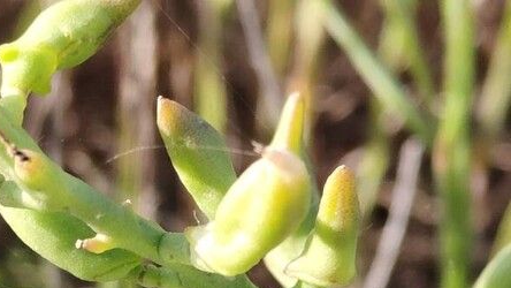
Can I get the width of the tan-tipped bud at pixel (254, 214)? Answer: 0.6 centimeters
